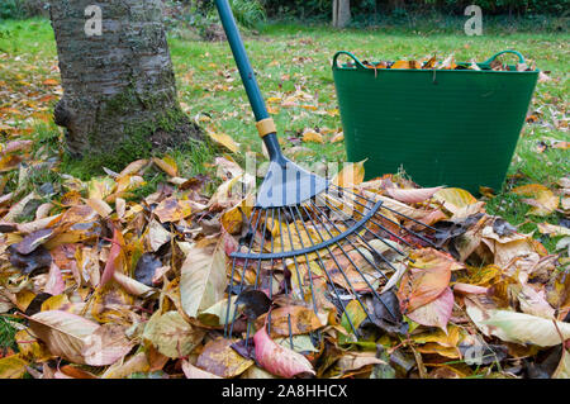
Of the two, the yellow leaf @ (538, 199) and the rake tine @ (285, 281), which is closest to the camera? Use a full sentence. Depth-wise, of the yellow leaf @ (538, 199) and the rake tine @ (285, 281), the nearer is the rake tine.
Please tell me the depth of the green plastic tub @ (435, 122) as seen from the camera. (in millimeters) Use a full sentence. The green plastic tub @ (435, 122) lies at roughly 1323 mm from the camera.
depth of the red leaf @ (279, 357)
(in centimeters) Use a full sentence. The red leaf @ (279, 357) appears at a camera distance of 87.7 cm.
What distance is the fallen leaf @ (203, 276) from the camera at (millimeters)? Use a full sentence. From the viewpoint of this photo, the fallen leaf @ (203, 276) is 978 mm away.
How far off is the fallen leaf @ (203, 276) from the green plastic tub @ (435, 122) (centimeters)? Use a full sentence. Going straight from the green plastic tub @ (435, 122) to the fallen leaf @ (203, 276) covers 61.0 cm.
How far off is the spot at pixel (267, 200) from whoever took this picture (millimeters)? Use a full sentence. Relative to the camera, the spot at pixel (267, 200) sits at a depth of 1149 mm.
